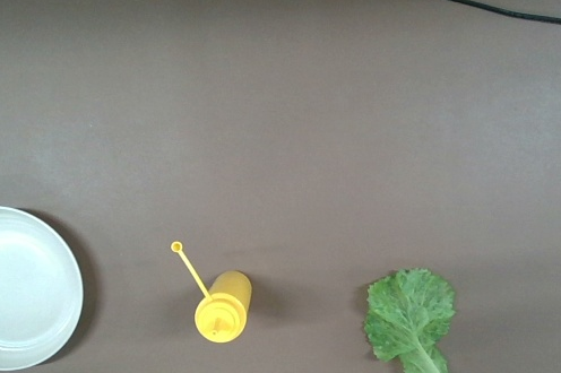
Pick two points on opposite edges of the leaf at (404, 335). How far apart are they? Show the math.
Actual size: about 9.9 cm
Edges: (368, 338), (446, 333)
Size in pixels = sqrt((446 - 368)^2 + (338 - 333)^2) = 78 px
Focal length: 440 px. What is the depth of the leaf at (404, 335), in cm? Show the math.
Depth = focal length * actual size / size in pixels = 440 * 9.9 / 78 = 55.8 cm
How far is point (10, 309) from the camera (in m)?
0.540
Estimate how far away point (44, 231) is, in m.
0.521
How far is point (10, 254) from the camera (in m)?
0.533
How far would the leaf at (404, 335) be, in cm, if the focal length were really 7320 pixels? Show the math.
Depth = focal length * actual size / size in pixels = 7320 * 9.9 / 78 = 929.1 cm
